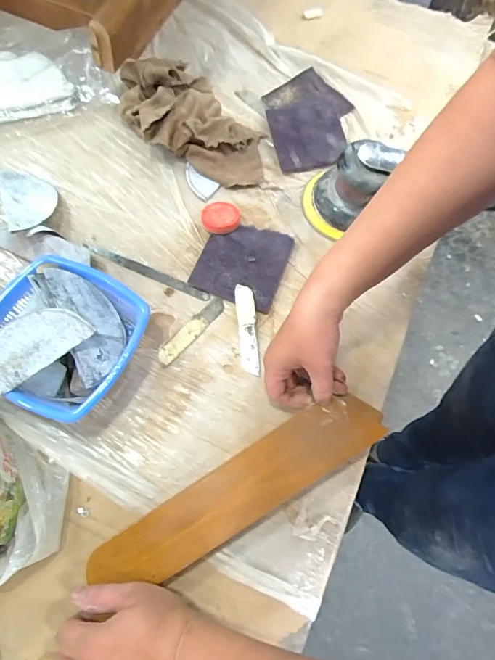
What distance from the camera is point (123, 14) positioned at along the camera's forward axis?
1.587ft

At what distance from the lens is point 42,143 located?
1.798ft

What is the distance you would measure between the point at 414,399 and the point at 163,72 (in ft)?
3.418

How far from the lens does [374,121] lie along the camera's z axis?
591 mm

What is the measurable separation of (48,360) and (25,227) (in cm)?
17.7

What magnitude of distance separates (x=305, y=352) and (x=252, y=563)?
0.672 feet

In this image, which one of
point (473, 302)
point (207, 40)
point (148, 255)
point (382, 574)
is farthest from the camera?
point (473, 302)

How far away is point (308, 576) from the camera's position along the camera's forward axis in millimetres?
386

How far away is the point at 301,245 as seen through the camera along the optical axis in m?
0.513

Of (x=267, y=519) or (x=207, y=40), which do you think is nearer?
(x=267, y=519)

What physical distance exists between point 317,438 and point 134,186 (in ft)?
1.270

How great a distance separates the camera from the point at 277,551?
15.40 inches

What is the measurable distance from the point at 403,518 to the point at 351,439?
1.004 feet

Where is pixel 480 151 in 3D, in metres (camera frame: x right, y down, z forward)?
(0.173, -0.133, 0.305)

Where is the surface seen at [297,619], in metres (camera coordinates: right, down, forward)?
(0.046, 0.266, 0.376)

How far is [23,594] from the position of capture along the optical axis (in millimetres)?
370

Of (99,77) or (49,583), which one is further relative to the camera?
(99,77)

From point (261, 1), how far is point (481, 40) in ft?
1.199

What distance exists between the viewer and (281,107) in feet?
1.908

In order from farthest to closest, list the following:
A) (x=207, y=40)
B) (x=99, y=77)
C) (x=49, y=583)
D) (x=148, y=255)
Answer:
(x=207, y=40), (x=99, y=77), (x=148, y=255), (x=49, y=583)

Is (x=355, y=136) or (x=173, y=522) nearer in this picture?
(x=173, y=522)

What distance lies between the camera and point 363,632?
960mm

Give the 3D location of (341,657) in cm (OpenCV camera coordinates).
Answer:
(21.4, 74.7, 93.3)
